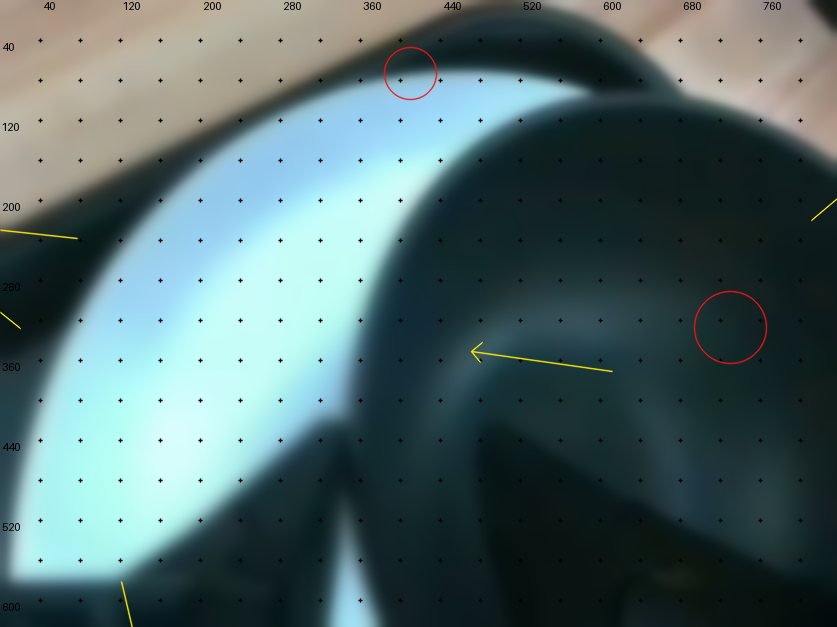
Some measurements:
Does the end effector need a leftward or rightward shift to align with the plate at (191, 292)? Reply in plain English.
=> Pretty sure it's left.
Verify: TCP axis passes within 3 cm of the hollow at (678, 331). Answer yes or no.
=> no
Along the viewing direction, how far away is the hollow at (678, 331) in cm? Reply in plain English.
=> 15.7 cm from the camera.
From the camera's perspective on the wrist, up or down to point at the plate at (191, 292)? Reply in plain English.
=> I'd say up.
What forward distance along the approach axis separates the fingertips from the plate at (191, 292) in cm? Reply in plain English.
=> Roughly 6.0 cm.
